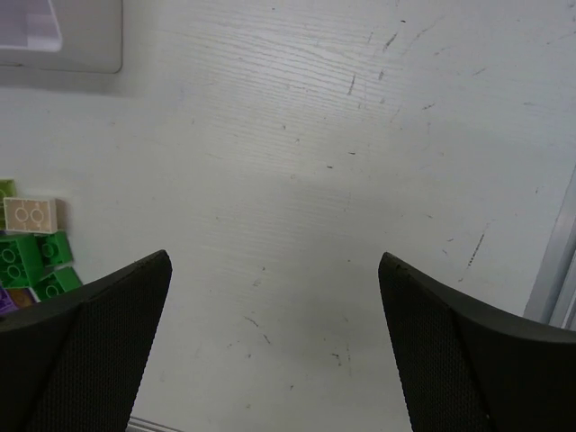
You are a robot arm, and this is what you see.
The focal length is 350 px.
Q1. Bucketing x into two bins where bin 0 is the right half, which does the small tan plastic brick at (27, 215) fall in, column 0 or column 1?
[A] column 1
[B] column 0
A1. A

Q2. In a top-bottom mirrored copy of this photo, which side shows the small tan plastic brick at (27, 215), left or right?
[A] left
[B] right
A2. A

